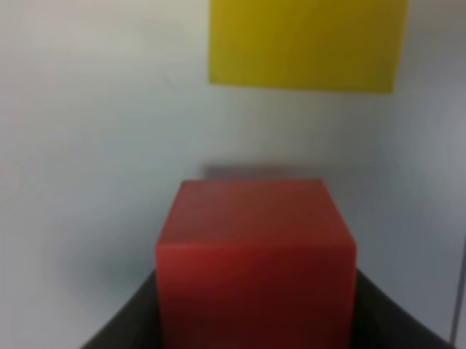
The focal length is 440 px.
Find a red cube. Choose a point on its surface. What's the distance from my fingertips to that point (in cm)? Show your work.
Where the fingertips would meet: at (243, 285), depth: about 12.0 cm
Red cube: at (255, 255), depth: about 9.7 cm
Forward = object depth - fingertip depth = 9.7 - 12.0 = -2.3 cm
Right of the fingertips: about 0.2 cm
Down from the fingertips: about -1.2 cm
Total distance = sqrt(forward^2 + right^2 + down^2) = sqrt((-2.3)^2 + 0.2^2 + (-1.2)^2) = 2.6 cm
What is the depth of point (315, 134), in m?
0.135
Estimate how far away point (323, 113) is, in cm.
13.2
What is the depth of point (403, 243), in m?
0.149
